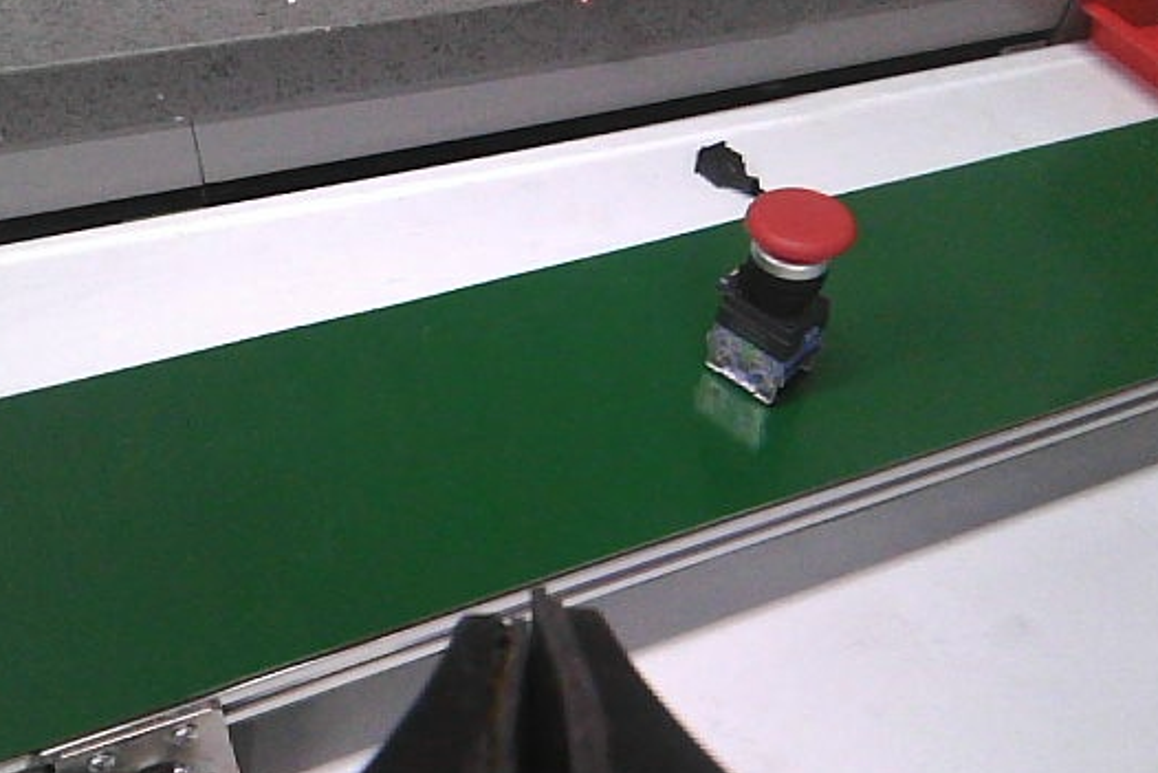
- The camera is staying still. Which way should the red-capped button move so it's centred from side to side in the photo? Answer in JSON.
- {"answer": "left"}
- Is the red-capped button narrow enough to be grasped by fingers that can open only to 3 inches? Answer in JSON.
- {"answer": true}
